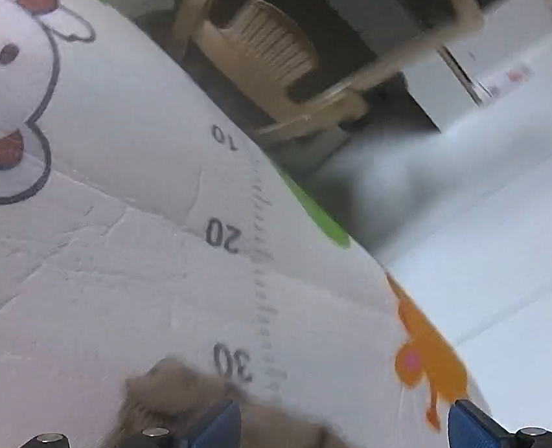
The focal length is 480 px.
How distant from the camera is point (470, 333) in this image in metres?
0.995

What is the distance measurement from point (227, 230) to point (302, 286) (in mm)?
84

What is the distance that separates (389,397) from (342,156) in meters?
1.498

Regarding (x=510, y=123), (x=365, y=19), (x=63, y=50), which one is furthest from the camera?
(x=510, y=123)

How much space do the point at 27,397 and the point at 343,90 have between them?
95.2cm

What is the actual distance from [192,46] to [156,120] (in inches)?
25.74

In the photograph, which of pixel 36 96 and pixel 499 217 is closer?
pixel 36 96

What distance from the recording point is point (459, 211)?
1.238 meters

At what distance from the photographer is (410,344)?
0.475 m

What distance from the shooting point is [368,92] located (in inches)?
42.03

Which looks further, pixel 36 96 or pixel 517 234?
pixel 517 234

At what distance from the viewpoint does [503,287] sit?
995mm

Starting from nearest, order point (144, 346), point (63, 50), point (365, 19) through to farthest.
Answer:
point (144, 346) < point (63, 50) < point (365, 19)

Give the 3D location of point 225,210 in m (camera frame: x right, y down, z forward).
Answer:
(-0.040, -0.011, 0.384)

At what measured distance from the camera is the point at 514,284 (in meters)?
0.976

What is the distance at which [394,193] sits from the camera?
4.895 ft

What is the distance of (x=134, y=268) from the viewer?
0.897 feet

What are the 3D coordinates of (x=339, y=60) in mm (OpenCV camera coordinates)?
(128, -359, 997)

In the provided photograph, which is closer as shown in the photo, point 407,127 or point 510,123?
point 510,123

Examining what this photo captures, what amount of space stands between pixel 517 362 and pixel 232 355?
0.791m

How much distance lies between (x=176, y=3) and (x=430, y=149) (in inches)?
36.42

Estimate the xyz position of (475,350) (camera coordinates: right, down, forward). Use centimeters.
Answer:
(43.5, 27.3, 95.6)

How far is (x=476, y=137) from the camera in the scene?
1352 mm
